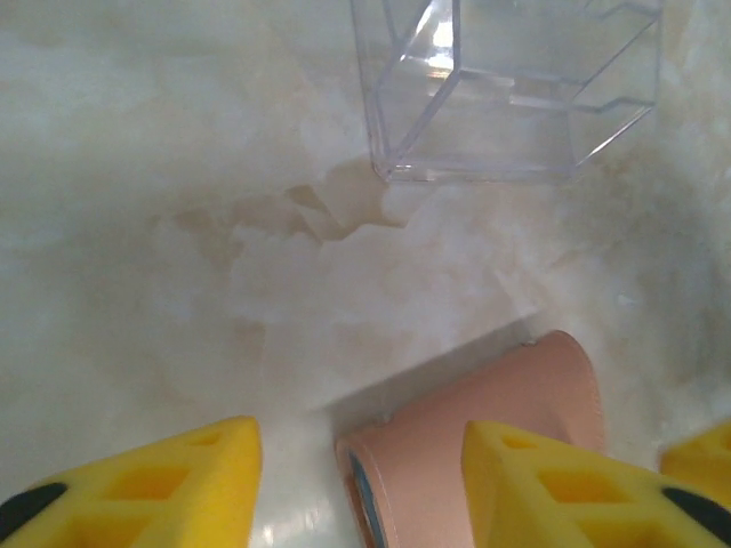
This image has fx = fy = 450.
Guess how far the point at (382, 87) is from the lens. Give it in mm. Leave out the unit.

167

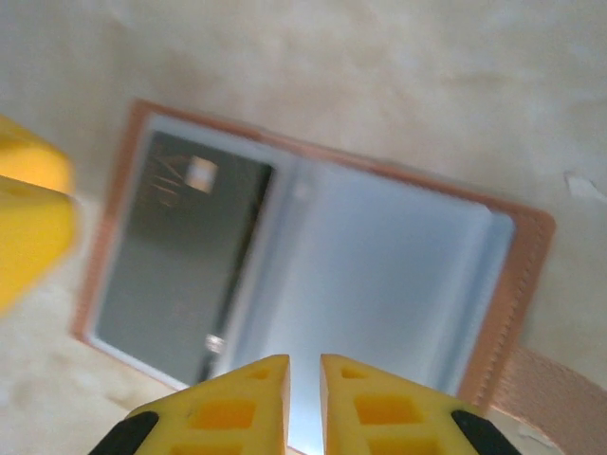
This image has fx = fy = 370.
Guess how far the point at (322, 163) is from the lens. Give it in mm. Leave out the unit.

126

